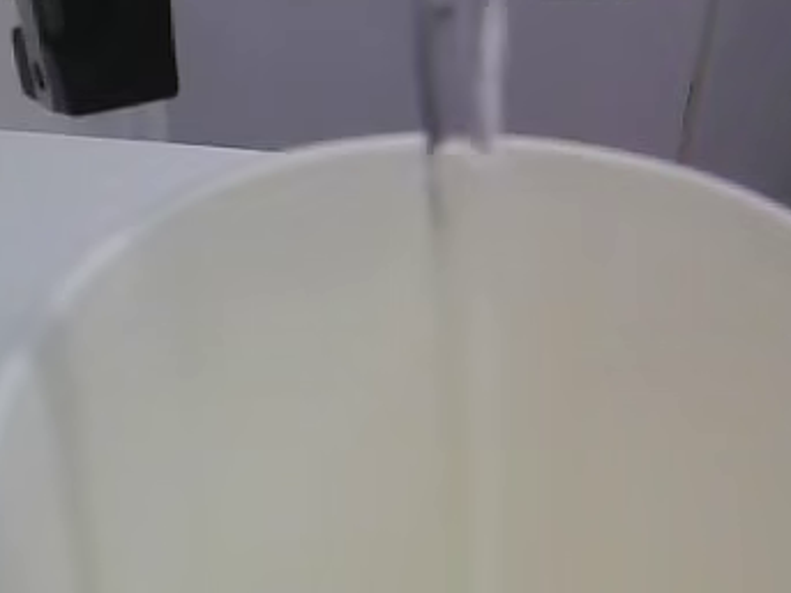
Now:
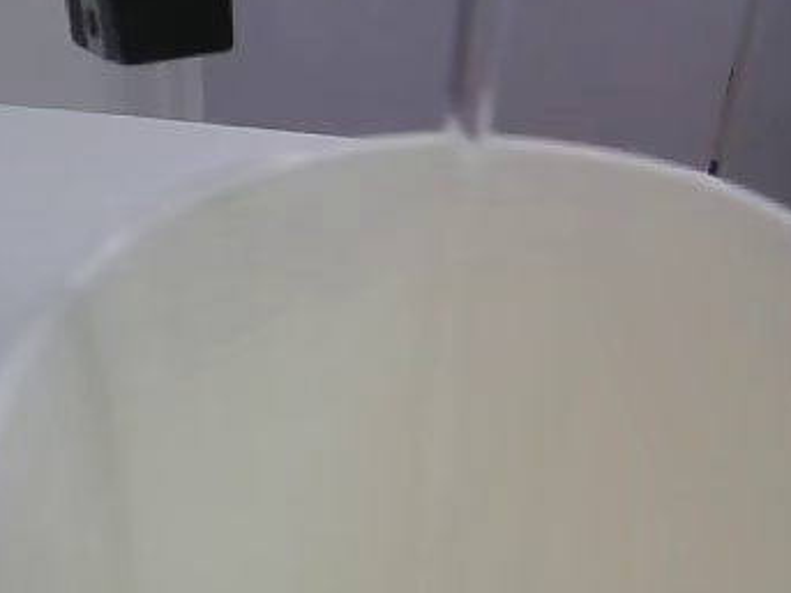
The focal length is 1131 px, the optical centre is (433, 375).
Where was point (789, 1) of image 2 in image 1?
[746, 13]
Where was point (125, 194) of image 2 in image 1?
[89, 216]
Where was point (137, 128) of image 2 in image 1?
[99, 149]
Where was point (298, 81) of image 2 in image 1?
[262, 99]
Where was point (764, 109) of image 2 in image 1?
[724, 120]
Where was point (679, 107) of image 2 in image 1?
[640, 119]
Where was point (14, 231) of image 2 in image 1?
out of view
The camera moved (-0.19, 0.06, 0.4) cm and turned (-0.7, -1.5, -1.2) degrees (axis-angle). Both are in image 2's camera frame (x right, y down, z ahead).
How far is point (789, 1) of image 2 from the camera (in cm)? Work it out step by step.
Same point in image 1: (746, 13)
Lens distortion: small
With the camera's turn undone = (746, 13) rotated by (0.7, 1.5, 1.2) degrees = (787, 2)
Disparity in x = 787 - 789 = -2 px, too small to triangulate
Depth ≈ 161.0 cm
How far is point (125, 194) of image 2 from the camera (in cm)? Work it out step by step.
Same point in image 1: (89, 216)
Lens distortion: small
With the camera's turn undone = (89, 216) rotated by (0.7, 1.5, 1.2) degrees = (124, 196)
Disparity in y = 196 - 194 = 2 px, too small to triangulate
Depth ≈ 52.9 cm
